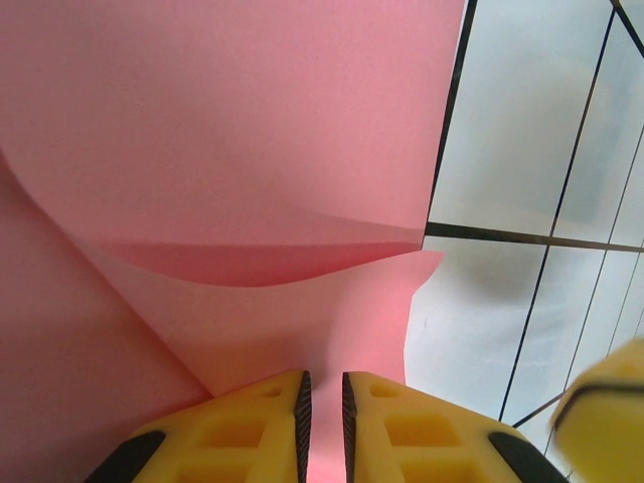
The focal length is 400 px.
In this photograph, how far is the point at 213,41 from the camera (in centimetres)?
6.3

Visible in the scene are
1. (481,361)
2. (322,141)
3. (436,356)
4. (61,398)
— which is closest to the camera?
(61,398)

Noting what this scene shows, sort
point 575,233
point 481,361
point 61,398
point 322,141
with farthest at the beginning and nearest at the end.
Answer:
point 575,233
point 481,361
point 322,141
point 61,398

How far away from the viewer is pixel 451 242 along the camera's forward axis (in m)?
0.123

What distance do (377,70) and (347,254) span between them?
0.135 ft

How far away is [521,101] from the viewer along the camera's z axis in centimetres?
13.1

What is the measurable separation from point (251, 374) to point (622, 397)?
7.3cm

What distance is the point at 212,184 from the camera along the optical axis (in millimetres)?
68

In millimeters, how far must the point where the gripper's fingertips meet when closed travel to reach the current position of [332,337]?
12

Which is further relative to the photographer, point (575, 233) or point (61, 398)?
point (575, 233)

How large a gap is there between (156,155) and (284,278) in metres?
0.035

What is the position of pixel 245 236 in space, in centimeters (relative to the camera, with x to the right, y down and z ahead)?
(-1.4, -0.1, 7.4)

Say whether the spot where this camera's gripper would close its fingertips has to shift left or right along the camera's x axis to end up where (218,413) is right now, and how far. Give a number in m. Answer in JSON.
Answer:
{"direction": "left", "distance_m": 0.020}

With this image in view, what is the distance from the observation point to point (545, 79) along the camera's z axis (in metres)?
0.139

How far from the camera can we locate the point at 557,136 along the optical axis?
0.513ft

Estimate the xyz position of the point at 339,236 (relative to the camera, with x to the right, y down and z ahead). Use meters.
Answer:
(0.004, -0.002, 0.091)

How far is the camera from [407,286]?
0.111 m

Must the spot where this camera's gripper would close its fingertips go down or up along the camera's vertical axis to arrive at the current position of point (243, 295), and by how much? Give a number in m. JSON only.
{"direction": "up", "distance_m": 0.024}

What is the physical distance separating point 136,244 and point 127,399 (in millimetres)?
27

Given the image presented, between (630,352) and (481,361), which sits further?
(481,361)

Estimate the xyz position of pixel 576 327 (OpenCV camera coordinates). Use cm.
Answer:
(15.7, 5.1, 24.1)

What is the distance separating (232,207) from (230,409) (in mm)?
36

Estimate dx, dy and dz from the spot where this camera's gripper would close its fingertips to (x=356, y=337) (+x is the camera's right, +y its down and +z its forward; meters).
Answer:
(0.008, -0.010, 0.008)

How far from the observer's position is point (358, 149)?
0.088m

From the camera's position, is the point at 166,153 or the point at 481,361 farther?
the point at 481,361

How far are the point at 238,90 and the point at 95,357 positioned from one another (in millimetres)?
49

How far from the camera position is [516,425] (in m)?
0.210
